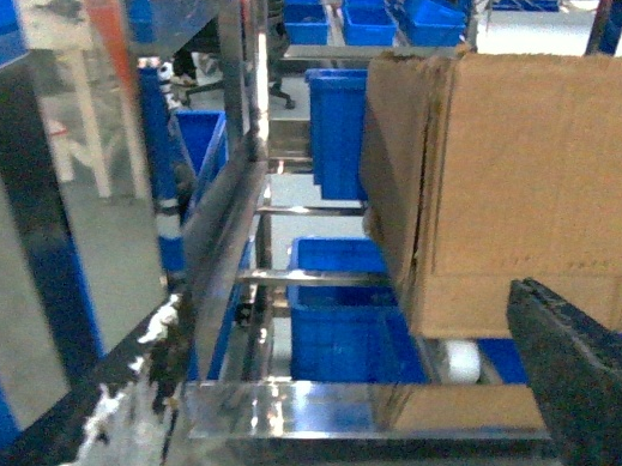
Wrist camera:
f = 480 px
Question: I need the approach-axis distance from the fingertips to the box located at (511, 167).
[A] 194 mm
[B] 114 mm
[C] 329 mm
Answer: [A]

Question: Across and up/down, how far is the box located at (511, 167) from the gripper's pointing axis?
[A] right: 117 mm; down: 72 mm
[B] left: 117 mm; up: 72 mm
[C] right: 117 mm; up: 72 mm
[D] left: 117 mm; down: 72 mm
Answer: [A]

